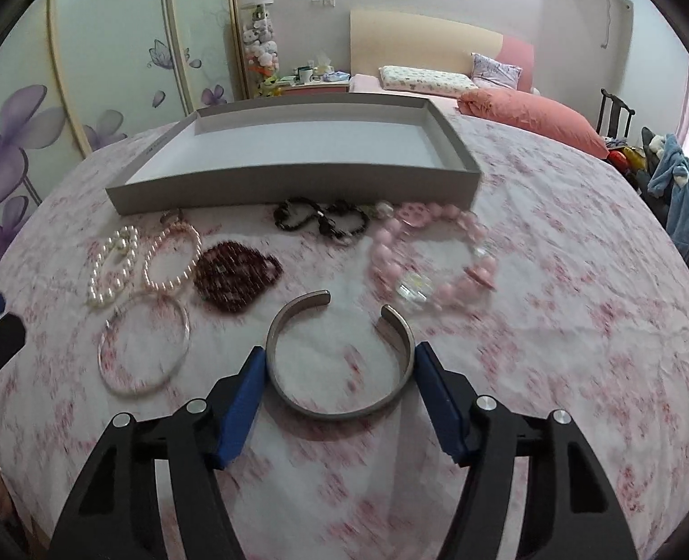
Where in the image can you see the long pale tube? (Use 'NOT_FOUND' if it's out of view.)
NOT_FOUND
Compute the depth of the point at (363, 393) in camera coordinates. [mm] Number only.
117
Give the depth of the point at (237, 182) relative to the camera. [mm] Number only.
185
